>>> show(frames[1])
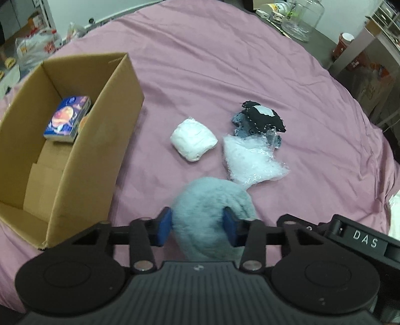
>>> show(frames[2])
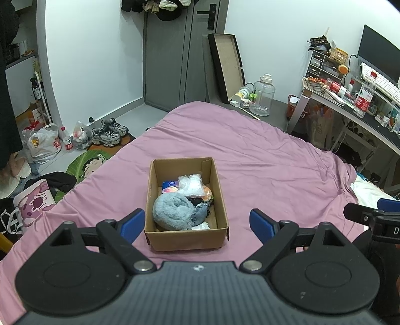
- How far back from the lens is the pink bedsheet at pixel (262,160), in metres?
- 0.613 metres
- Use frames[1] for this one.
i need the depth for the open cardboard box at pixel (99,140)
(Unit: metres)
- 0.147 metres
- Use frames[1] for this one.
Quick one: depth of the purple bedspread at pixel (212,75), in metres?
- 0.283 metres
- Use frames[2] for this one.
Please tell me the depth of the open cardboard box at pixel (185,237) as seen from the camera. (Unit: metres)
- 0.320 metres
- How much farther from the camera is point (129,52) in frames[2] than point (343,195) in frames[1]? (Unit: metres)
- 1.099 metres
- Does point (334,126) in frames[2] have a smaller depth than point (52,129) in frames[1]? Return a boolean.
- false
